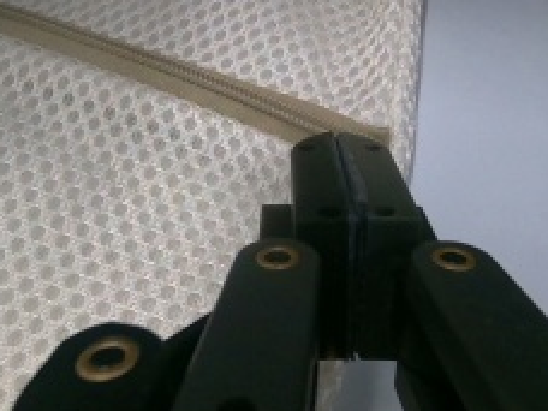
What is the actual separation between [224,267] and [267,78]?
4.7 centimetres

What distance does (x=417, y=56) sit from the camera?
13.0 cm

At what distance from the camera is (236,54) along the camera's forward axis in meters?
0.125

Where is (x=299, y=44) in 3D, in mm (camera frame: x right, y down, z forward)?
(6, -40, 128)

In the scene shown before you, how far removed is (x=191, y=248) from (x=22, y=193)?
37mm

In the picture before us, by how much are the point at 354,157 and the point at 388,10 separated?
0.059 metres

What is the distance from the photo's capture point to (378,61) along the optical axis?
0.126 metres

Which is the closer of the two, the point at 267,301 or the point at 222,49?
the point at 267,301

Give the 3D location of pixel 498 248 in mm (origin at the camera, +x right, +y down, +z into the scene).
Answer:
(49, 9, 111)

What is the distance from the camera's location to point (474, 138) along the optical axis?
12.4 cm

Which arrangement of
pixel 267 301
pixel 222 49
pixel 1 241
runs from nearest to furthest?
pixel 267 301 < pixel 1 241 < pixel 222 49

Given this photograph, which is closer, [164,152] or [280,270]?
[280,270]

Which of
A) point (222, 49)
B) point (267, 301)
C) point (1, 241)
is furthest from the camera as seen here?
point (222, 49)

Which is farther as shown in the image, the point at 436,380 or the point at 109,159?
the point at 109,159

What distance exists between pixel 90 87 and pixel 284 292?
0.258ft

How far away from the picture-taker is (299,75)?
0.123 m

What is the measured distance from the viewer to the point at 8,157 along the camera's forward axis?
0.372 feet

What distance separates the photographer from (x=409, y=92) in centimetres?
12.4

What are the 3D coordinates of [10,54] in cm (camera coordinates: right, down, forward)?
(-6.2, -3.6, 12.5)

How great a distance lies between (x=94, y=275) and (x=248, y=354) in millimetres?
56

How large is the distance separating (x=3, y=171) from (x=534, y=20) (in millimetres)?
141

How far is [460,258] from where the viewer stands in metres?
0.074

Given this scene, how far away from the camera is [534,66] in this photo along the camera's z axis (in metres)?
0.134
